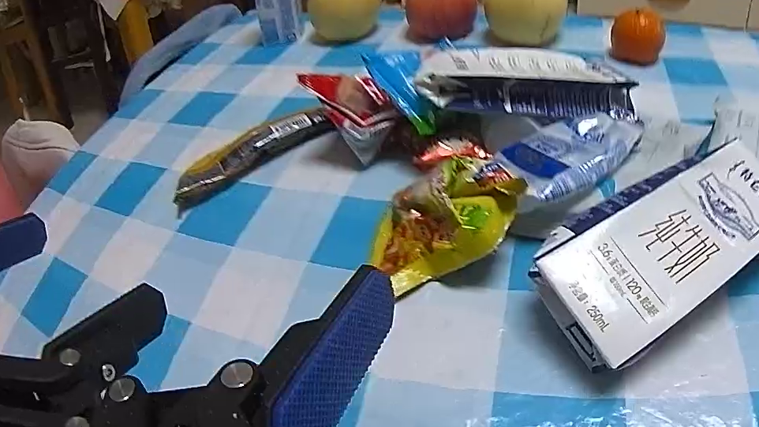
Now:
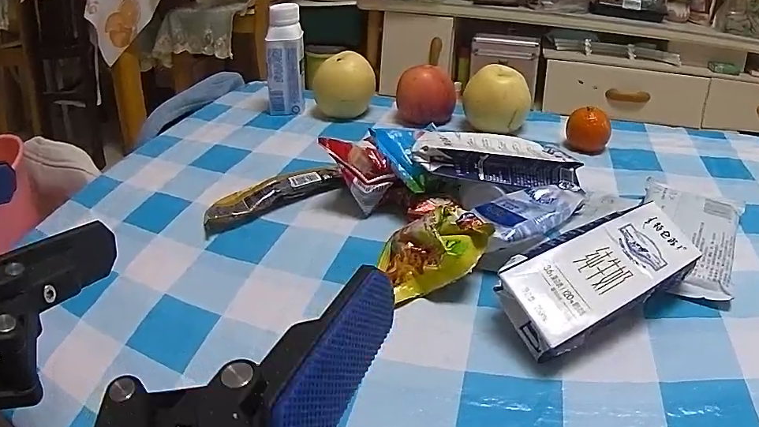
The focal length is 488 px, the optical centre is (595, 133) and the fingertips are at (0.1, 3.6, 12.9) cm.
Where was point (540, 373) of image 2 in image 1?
[596, 388]
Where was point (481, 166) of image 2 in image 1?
[507, 94]
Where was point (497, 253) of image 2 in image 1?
[532, 216]
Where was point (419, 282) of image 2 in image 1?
[429, 262]
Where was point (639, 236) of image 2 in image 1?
[724, 190]
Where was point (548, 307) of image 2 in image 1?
[607, 307]
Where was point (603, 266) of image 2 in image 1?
[679, 239]
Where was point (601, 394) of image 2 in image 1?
[676, 415]
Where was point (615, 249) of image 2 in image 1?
[694, 212]
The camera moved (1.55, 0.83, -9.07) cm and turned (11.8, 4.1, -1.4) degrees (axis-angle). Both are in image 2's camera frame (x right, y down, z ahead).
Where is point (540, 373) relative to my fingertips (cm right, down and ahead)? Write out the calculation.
In image 1: (596, 388)
Lens distortion: significant, but it mostly cancels in the depth
Corrected for the turn = (596, 388) rotated by (-11.8, -4.1, 1.4) degrees = (550, 534)
Shift in y = 534 - 373 = 161 px
Pixels from centre = 534 - 133 = 401 px
Depth = (focal length · move down - pixels from centre · move ahead) / shift = (488 · 0.83 - 401 · (-9.07)) / 161 = (405.04 - (-3637.07)) / 161 = 4042.11 / 161 = 25.1 cm
Right of the camera ≈ -3.1 cm
Down from the camera ≈ 13.6 cm
From the fingertips = (right, down, depth) - fingertips = (-3.1, 13.6, 25.1) - (0.1, 3.6, 12.9) = (-3.2, 10.0, 12.2) cm
Between the fingers? no
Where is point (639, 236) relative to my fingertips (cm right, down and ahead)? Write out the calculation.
In image 1: (724, 190)
Lens distortion: small
Corrected for the turn = (724, 190) rotated by (-11.8, -4.1, 1.4) degrees = (690, 297)
Shift in y = 297 - 236 = 61 px
Pixels from centre = 297 - 133 = 164 px
Depth = (focal length · move down - pixels from centre · move ahead) / shift = (488 · 0.83 - 164 · (-9.07)) / 61 = (405.04 - (-1487.48)) / 61 = 1892.52 / 61 = 31.0 cm
Right of the camera = (x - centre x) · depth / focal length = (639 - 595) · 31.0 / 488 = 2.8 cm
Down from the camera = (y - centre y) · depth / focal length = (236 - 133) · 31.0 / 488 = 6.5 cm
From the fingertips = (right, down, depth) - fingertips = (2.8, 6.5, 31.0) - (0.1, 3.6, 12.9) = (2.7, 2.9, 18.1) cm
Between the fingers? no
